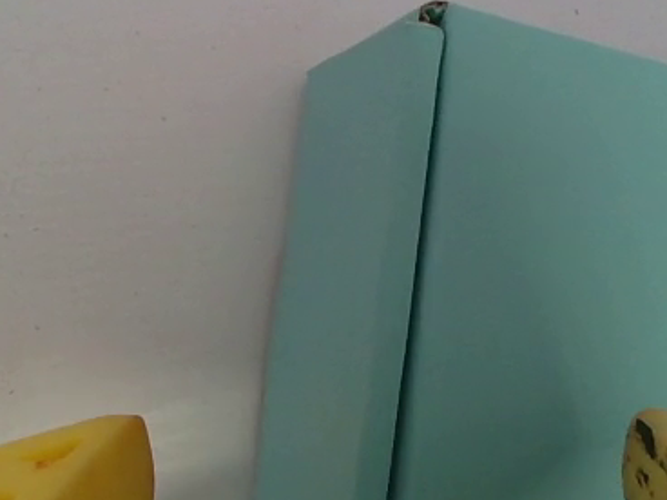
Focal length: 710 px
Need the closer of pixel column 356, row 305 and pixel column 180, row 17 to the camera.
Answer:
pixel column 356, row 305
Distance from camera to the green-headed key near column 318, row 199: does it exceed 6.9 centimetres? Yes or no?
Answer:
no green-headed key visible
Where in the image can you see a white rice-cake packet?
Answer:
white rice-cake packet not visible
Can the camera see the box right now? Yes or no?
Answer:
yes
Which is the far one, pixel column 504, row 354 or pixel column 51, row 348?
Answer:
pixel column 51, row 348
